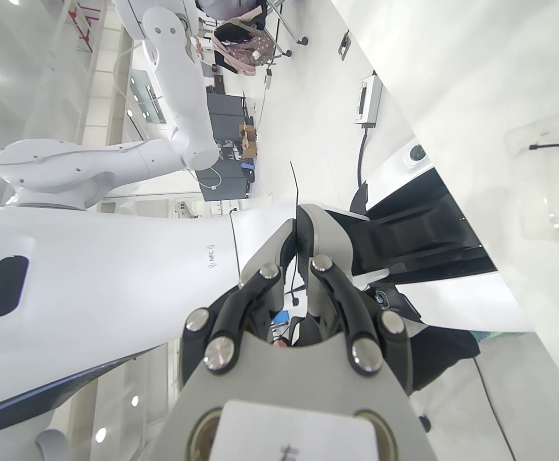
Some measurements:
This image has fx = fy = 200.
Along the camera's viewing axis, the point at (167, 229) is 33.6 cm out.
The camera is separated from the point at (87, 69) by 448.9 cm.
Taking the point at (120, 349) as the reference, the point at (210, 198) is farther away by 471.6 cm.
The point at (485, 245) lies at roughly 21.5 cm from the camera.
The direct distance between the point at (120, 349) and the point at (210, 198) works out to 514.4 cm.
Of the point at (285, 232) and the point at (169, 197), the one sitting further away is the point at (169, 197).
